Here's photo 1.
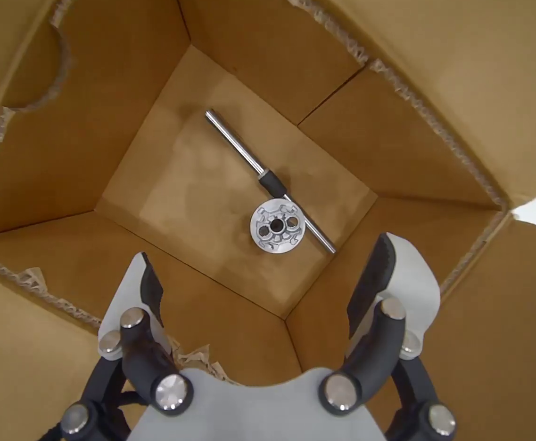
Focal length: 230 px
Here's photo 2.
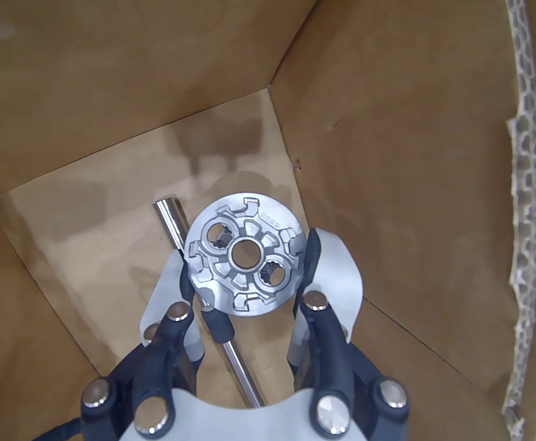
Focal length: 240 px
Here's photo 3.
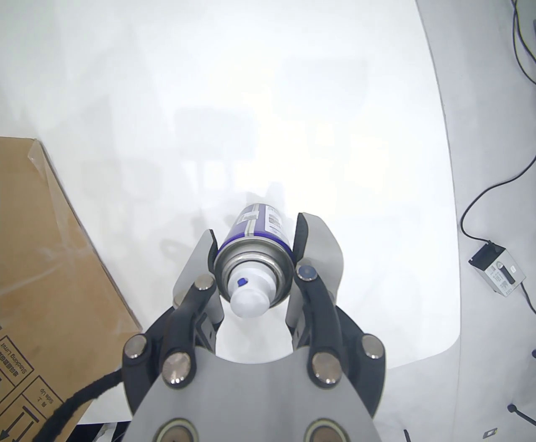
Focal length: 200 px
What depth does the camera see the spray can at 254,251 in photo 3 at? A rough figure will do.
10 centimeters.
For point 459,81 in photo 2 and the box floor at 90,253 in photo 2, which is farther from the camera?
The box floor at 90,253 in photo 2.
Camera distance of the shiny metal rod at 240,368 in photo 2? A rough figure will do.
21 centimeters.
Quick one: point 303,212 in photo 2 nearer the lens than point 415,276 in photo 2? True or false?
False.
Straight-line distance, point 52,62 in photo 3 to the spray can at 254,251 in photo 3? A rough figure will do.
25 centimeters.
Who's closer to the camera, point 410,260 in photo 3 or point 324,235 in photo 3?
Point 324,235 in photo 3.
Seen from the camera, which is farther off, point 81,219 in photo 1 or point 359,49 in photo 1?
Point 81,219 in photo 1.
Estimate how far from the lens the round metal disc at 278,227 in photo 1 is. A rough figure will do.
24 centimeters.
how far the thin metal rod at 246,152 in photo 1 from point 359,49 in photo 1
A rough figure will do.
17 centimeters.
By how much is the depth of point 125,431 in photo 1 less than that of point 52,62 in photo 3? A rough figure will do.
9 centimeters.
